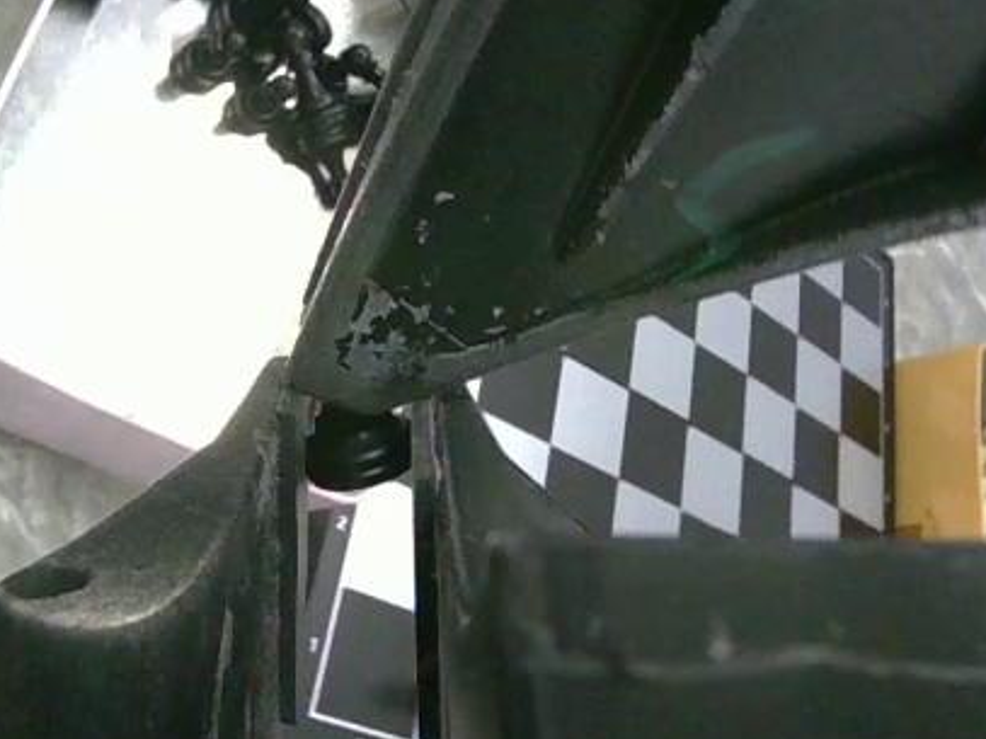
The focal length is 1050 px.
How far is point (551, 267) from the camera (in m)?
0.118
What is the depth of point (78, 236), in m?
0.271
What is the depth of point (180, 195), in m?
0.293
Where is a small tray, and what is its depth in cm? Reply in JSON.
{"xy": [88, 304], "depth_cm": 26.8}
